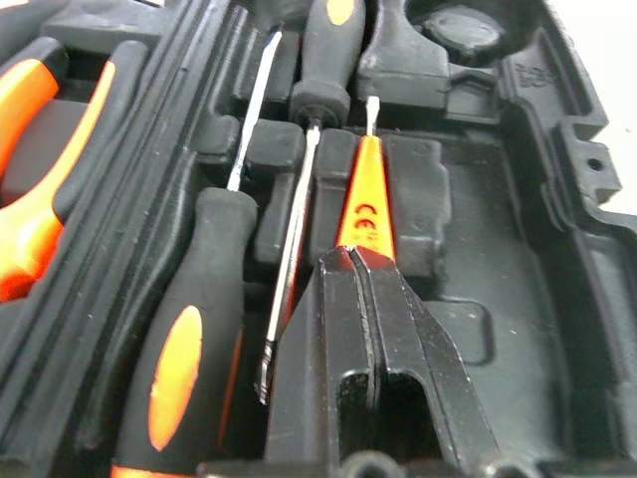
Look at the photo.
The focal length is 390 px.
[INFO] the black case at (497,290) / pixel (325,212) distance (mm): 59
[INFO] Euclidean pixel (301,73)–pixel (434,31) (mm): 63
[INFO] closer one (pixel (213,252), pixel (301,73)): pixel (213,252)
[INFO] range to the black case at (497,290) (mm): 123
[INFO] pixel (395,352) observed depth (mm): 68
